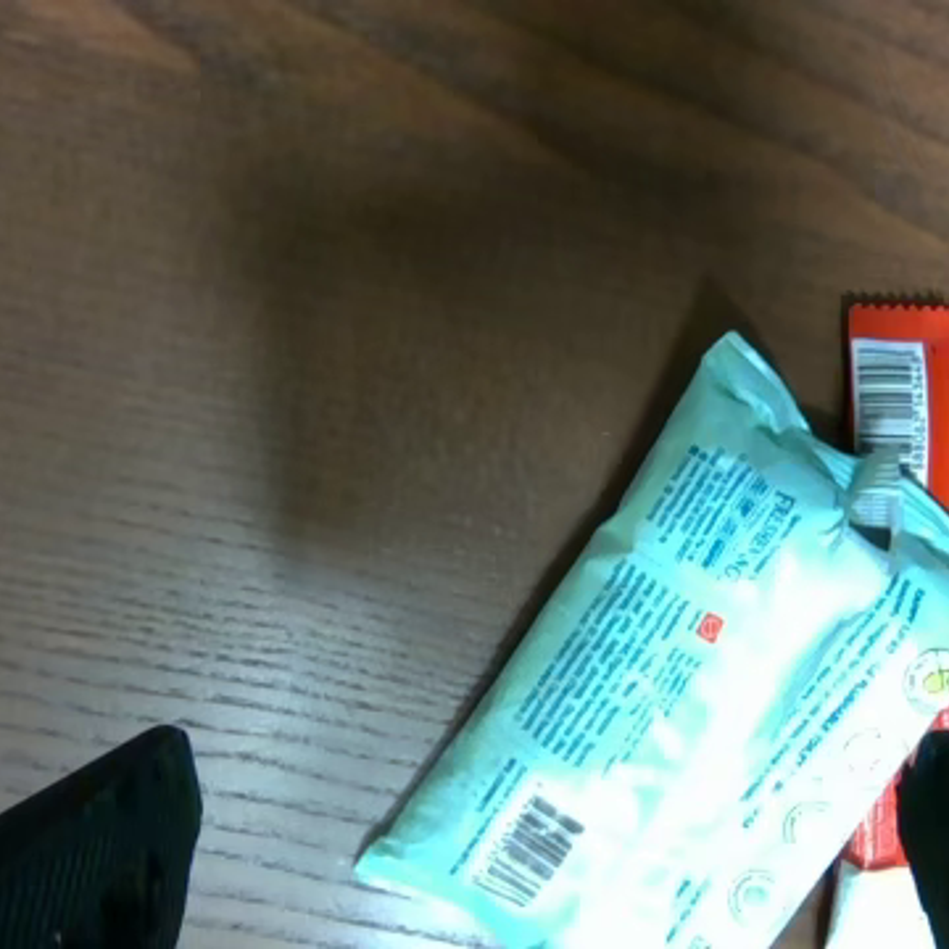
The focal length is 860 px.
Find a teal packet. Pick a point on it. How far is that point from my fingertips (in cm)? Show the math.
Where the fingertips would meet: at (536, 779), depth ≈ 9.5 cm
Teal packet: at (723, 689), depth ≈ 16.3 cm
Forward = object depth − fingertip depth = 16.3 − 9.5 = 6.8 cm
Right of the fingertips ≈ 3.5 cm
Down from the fingertips ≈ 0.7 cm
Distance = √(forward² + right² + down²) = √(6.8² + 3.5² + 0.7²) = 7.7 cm
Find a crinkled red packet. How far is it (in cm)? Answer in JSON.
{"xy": [916, 341], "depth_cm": 18.3}
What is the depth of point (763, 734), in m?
0.165
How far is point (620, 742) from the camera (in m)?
0.164
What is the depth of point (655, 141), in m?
0.177
